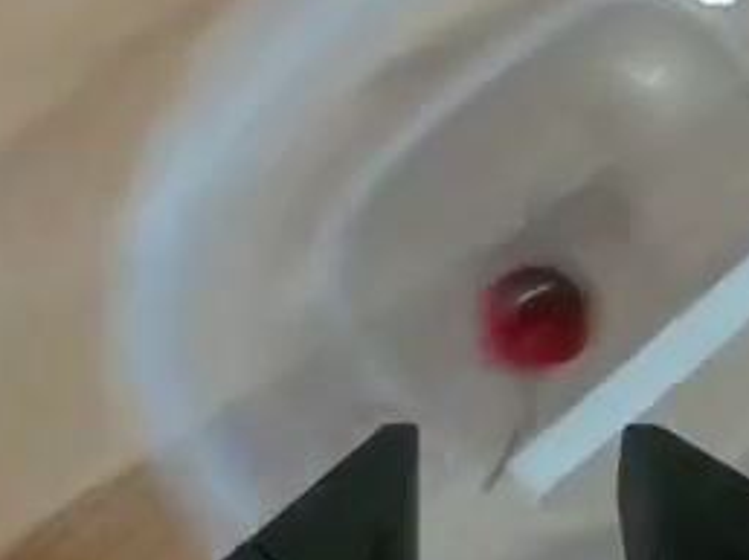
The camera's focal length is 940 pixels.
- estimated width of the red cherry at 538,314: 23 mm.
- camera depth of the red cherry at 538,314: 207 mm.
